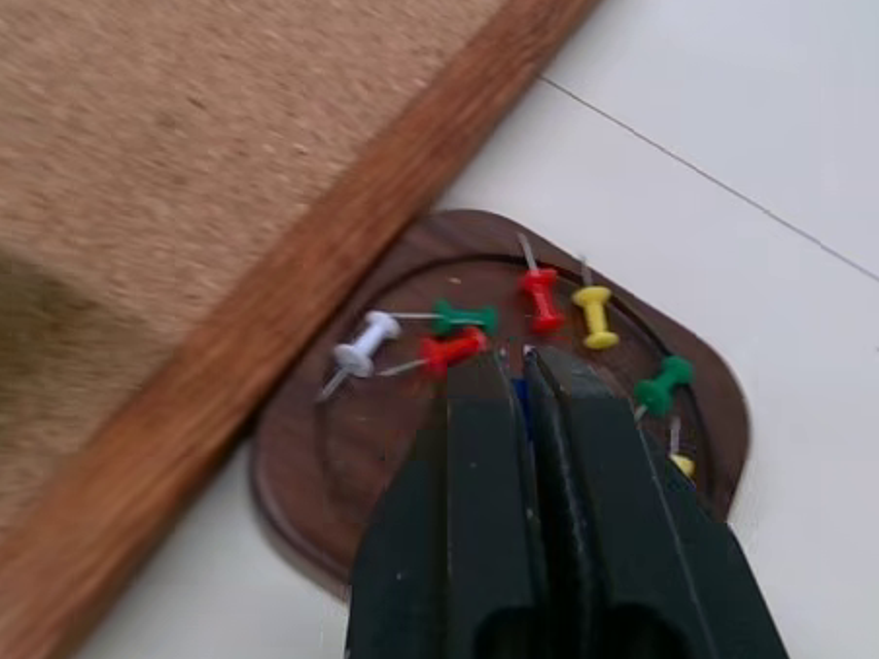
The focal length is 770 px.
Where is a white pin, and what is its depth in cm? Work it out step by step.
Location: (354, 358)
Edge pixels: (317, 396), (393, 321)
Apparent span = √((393 − 317)² + (396 − 321)²) = 107 px
Physical span ≈ 2.1 cm
Distance from the camera = focal length × physical span ÷ apparent span = 770 × 2.1 ÷ 107 = 15.1 cm
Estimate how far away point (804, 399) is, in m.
0.19
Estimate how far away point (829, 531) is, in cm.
17.2
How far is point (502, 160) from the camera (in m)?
0.20
